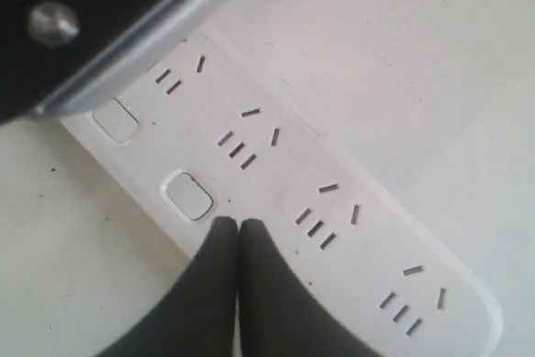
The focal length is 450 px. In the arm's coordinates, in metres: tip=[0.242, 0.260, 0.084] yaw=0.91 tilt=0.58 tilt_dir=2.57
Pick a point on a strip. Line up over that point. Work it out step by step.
Strip: at (343, 225)
Going straight down, the gripper lands at: (245, 262)
Offset right in the picture ≈ 0.040 m
Offset up in the picture ≈ 0.016 m
Picture right, in the arm's axes = (cos(yaw), sin(yaw)) = (cos(0.91), sin(0.91)) = (0.614, 0.790)
Picture up, in the arm's axes = (-sin(yaw), cos(yaw)) = (-0.790, 0.614)
Move = offset right × picture right + offset up × picture up = 0.040 × (0.614, 0.790) + 0.016 × (-0.790, 0.614) = (0.012, 0.041) m
New position = tip + move = (0.242, 0.260) + (0.012, 0.041) = (0.254, 0.301) m
Length of the move = √(0.012² + 0.041²) = 0.043 m
Already lined up (within 0.02 m)? 0.043 ≥ 0.02, so no
